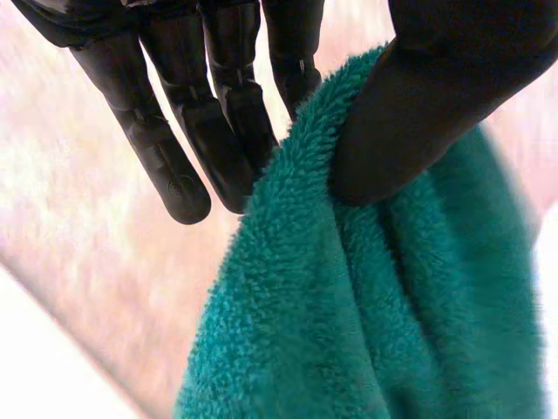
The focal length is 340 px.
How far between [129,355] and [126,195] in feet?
0.78

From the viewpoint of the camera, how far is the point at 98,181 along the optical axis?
0.53 metres

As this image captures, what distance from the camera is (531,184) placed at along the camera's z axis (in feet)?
1.74

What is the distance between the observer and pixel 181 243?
51.9 centimetres

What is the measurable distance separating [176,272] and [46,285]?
19.7 cm

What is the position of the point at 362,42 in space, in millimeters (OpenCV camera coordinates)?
(135, -278, 556)

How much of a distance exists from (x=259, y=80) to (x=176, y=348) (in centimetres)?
43.2

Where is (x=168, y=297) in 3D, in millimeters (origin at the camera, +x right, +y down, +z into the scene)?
(-166, 127, 511)

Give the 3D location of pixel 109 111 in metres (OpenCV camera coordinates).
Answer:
(-0.270, -0.160, 0.539)

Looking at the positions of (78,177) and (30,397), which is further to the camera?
(78,177)

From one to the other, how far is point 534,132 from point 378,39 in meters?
0.29

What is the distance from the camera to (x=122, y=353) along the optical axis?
50.2cm

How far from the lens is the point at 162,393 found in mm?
496

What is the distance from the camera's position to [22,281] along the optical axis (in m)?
0.51

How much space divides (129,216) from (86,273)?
0.347ft

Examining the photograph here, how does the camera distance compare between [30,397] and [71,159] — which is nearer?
[30,397]

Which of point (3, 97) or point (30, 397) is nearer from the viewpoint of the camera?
point (30, 397)

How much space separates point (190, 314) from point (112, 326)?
11.7cm

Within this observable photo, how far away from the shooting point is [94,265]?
0.52m

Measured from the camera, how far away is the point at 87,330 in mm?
505

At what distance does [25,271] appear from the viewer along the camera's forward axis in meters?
0.51
